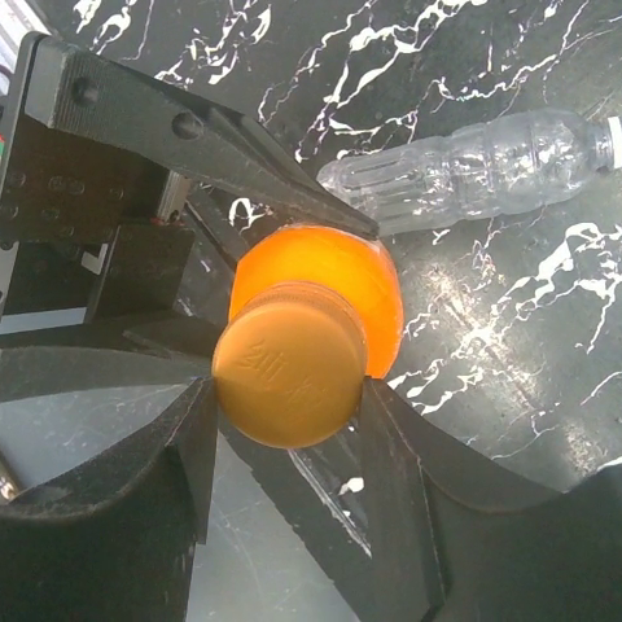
Moving straight from the camera at a steady speed, which of the labelled bottle at pixel x=512, y=165 or the orange bottle at pixel x=314, y=333 would be reached sooner?
the orange bottle
Explaining to a person looking back at the camera: is the orange bottle at pixel x=314, y=333 on their right or left relative to the labelled bottle at pixel x=512, y=165?
right
Putting the labelled bottle at pixel x=512, y=165 into the spot the orange bottle at pixel x=314, y=333 currently occupies means moving it which way in the image, right or left?
left
If a sonar at the camera pinged, whose echo would come back last, the orange bottle at pixel x=314, y=333 or the labelled bottle at pixel x=512, y=165?
the labelled bottle
Scanning this photo from bottom to top, which do you reach first, the labelled bottle at pixel x=512, y=165 or the orange bottle at pixel x=314, y=333?
the orange bottle
